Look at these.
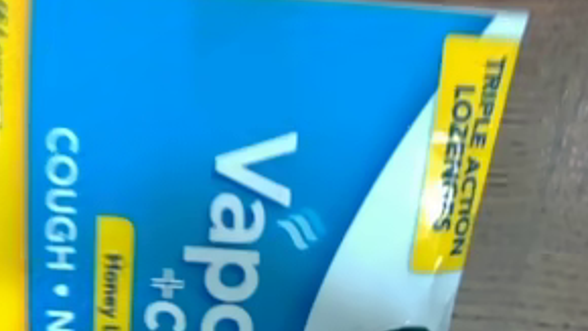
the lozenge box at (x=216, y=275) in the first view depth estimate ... 96 millimetres.
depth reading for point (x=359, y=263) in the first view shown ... 99 millimetres.
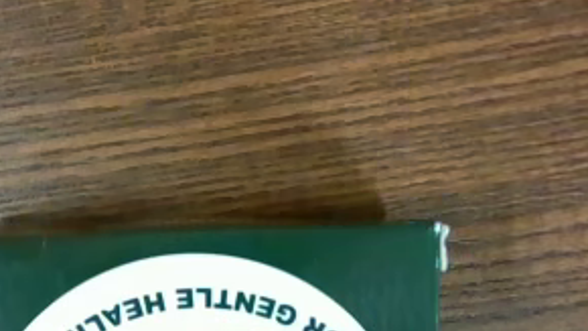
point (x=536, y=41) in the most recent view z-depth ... 111 millimetres.
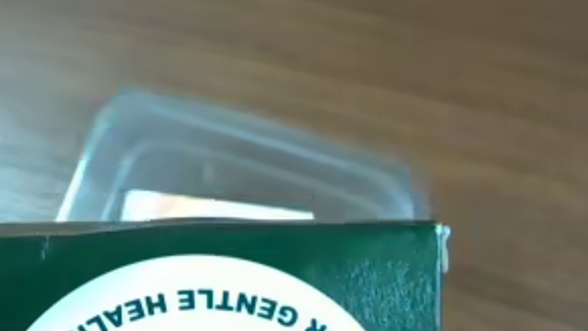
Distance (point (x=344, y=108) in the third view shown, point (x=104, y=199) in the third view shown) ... 137 millimetres.
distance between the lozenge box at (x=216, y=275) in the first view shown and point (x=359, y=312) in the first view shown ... 23 millimetres.
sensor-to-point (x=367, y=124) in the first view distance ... 96 millimetres.
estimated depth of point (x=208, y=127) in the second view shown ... 105 millimetres.
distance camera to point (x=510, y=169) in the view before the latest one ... 110 millimetres.
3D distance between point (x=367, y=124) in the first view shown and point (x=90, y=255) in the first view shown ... 44 millimetres.
